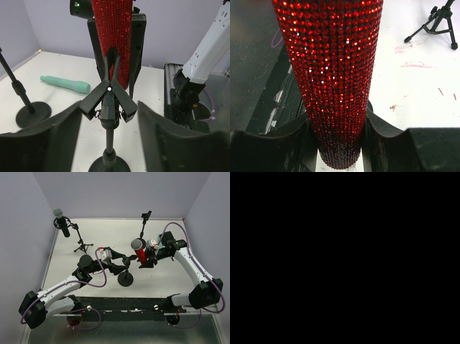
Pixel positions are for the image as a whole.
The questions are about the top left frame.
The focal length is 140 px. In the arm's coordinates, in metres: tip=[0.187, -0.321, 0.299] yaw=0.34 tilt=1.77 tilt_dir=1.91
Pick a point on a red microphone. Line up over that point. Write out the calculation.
Red microphone: at (115, 36)
Spot straight below the gripper: (109, 105)
Gap right in the image ≈ 0.005 m
Gap up in the image ≈ 0.047 m
Image right, in the arm's axes = (cos(yaw), sin(yaw)) = (cos(0.34), sin(0.34)) = (0.943, 0.333)
Image up, in the arm's axes = (-sin(yaw), cos(yaw)) = (-0.333, 0.943)
Move = gap right × image right + gap up × image up = 0.005 × (0.943, 0.333) + 0.047 × (-0.333, 0.943) = (-0.011, 0.046) m
Goal = tip + move = (0.187, -0.321) + (-0.011, 0.046) = (0.176, -0.275) m
Distance to move = √((-0.011)² + 0.046²) = 0.047 m
Lined up before the move (within 0.02 m)? 0.047 ≥ 0.02, so no
